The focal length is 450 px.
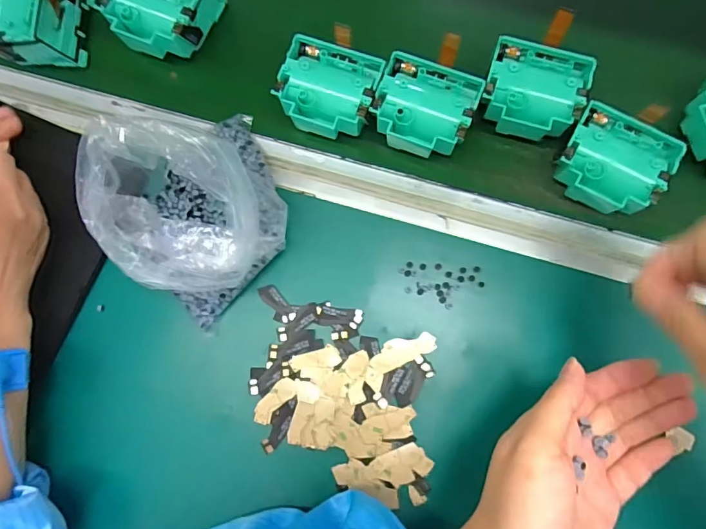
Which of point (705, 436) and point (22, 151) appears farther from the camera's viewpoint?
point (22, 151)

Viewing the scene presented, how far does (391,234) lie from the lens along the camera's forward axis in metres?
0.349

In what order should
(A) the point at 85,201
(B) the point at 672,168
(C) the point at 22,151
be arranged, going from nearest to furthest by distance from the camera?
(A) the point at 85,201 → (B) the point at 672,168 → (C) the point at 22,151

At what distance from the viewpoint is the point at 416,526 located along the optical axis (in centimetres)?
31.2

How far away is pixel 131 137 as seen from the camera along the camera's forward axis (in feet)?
0.799

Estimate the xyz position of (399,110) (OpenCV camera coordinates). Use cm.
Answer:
(3.5, -11.6, 33.5)

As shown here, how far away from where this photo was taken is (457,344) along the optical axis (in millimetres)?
333

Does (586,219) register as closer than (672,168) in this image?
No

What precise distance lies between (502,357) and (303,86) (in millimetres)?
255

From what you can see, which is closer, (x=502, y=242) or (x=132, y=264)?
(x=132, y=264)

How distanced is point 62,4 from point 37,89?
7.5 cm

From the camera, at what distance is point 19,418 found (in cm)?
29.7

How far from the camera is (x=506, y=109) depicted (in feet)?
1.099

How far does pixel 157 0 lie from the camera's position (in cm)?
36.3

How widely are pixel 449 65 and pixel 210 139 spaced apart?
192 mm

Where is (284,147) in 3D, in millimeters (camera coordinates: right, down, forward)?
(-57, -97, 368)

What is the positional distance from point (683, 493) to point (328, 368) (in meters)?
0.270

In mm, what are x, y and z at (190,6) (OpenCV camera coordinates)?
(-130, -208, 357)

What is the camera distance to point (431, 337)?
13.15 inches

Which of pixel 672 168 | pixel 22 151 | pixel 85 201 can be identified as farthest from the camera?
pixel 22 151

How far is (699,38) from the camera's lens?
37.8cm

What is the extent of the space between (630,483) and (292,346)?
23.1cm

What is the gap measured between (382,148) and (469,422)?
0.225 metres
